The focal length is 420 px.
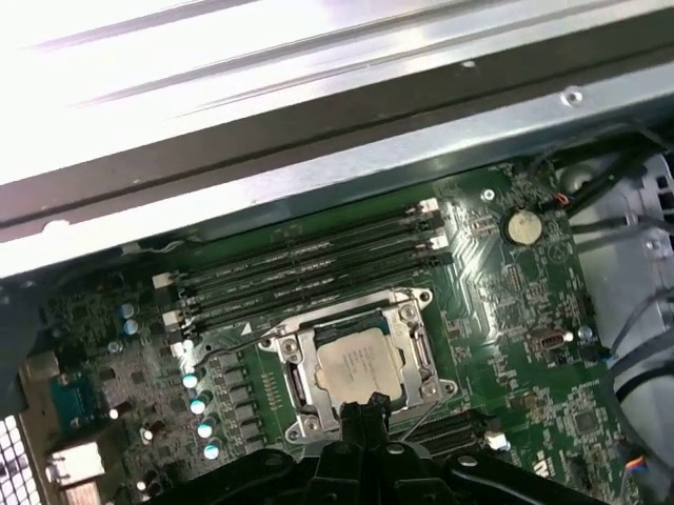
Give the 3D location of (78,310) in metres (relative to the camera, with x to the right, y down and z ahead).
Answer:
(-0.146, 0.030, 0.234)

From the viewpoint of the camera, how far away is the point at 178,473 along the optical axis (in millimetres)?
237

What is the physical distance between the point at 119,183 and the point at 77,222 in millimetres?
12

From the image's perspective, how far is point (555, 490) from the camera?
0.315ft

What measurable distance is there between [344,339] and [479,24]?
0.217 m

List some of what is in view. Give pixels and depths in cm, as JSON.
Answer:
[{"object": "metal-framed socket", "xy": [420, 359], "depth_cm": 23.7}]

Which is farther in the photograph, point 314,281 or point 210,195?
point 314,281

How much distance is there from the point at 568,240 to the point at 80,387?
0.295 metres

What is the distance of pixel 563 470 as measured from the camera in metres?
0.249

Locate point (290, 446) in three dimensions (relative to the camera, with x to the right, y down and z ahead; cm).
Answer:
(-2.6, 10.9, 24.0)

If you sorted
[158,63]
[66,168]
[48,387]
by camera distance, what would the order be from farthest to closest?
[158,63] > [48,387] > [66,168]

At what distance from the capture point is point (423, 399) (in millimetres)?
238

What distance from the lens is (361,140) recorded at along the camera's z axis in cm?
8.9

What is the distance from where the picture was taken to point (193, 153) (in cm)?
8.6

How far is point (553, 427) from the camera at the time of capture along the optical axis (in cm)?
24.8

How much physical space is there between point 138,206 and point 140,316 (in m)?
0.169

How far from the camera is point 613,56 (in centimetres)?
9.1

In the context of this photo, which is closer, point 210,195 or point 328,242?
point 210,195
